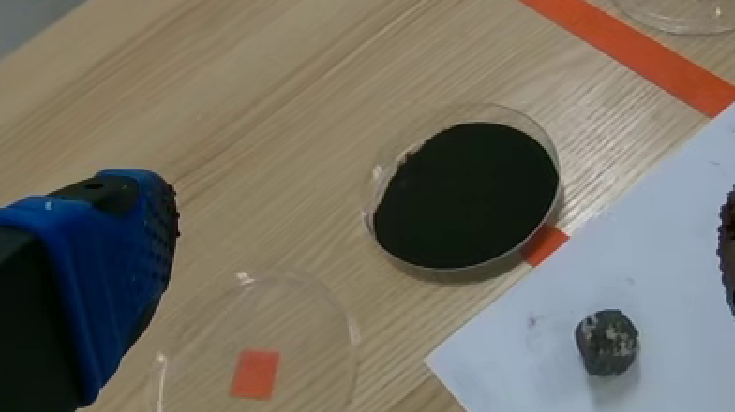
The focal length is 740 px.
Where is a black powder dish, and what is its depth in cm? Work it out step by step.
Position in the image: (465, 199)
Opposite edges: (377, 241), (551, 153)
Span in the image = √((551 - 377)² + (241 - 153)²) = 195 px
Real span ≈ 8.5 cm
Depth = focal length · real span / span in the image = 740 · 8.5 / 195 = 32.3 cm
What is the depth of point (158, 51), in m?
0.46
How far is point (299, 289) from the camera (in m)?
0.33
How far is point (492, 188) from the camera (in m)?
0.32
